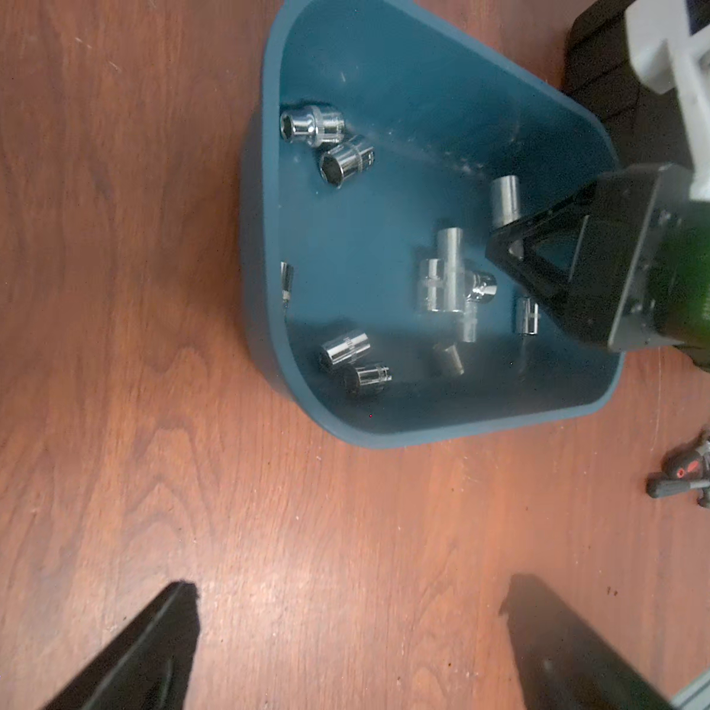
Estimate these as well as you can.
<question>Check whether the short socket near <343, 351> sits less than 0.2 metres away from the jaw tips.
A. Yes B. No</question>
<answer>A</answer>
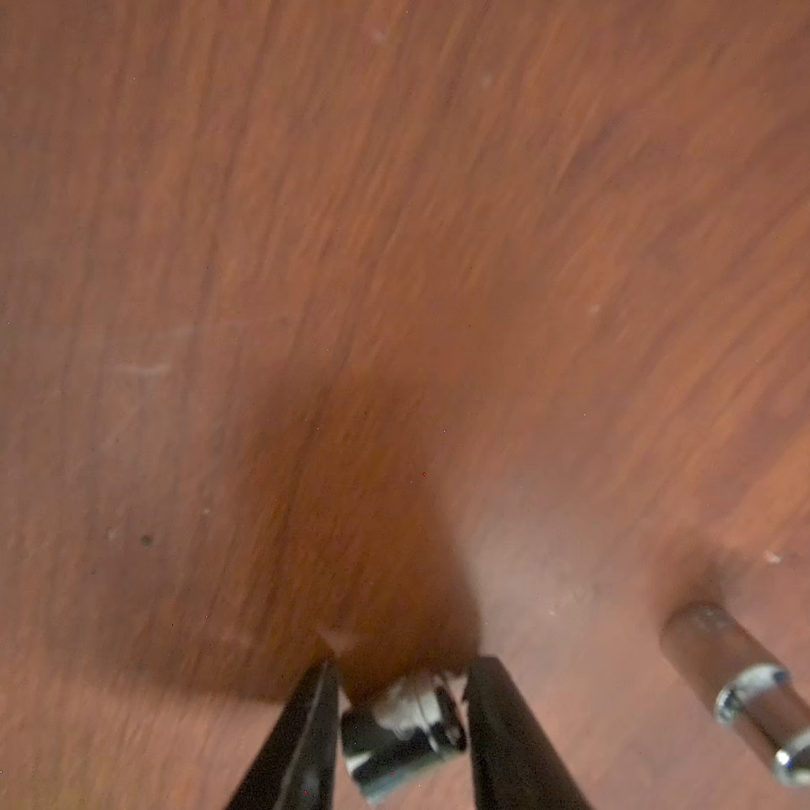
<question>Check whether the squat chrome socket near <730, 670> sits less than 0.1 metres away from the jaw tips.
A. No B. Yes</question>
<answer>B</answer>
